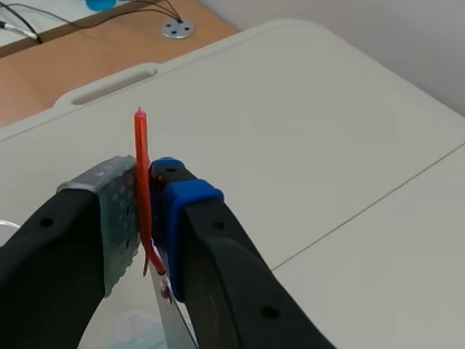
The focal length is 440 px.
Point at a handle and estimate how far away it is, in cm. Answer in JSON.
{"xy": [85, 94], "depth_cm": 48.2}
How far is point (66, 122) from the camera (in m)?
0.441
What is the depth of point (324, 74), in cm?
48.7
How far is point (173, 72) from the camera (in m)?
0.490
